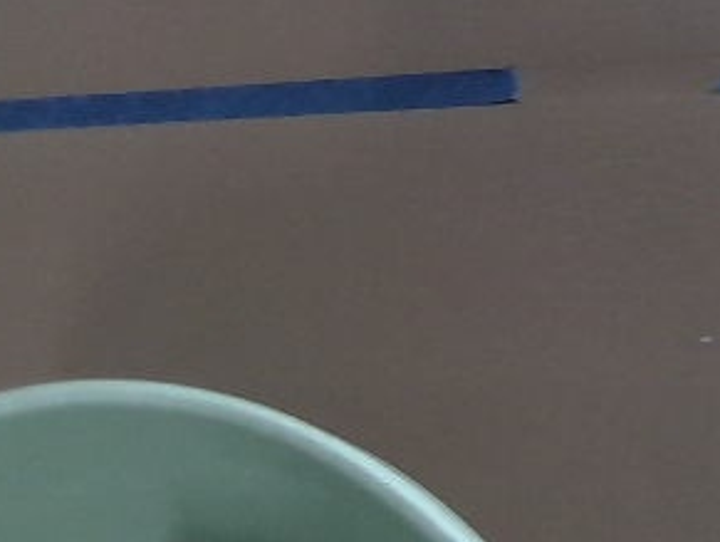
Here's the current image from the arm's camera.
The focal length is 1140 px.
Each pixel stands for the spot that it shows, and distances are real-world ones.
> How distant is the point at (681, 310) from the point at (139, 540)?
14.2 centimeters.
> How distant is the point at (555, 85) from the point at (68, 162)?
14.4 centimeters.
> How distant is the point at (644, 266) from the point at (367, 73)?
9.5 centimeters.
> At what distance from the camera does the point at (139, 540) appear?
20.7 centimeters.
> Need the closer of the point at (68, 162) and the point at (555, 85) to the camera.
The point at (555, 85).
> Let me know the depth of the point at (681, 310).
27.8 centimeters.
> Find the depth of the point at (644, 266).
28.3 centimeters.
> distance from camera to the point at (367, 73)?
31.9 centimeters.
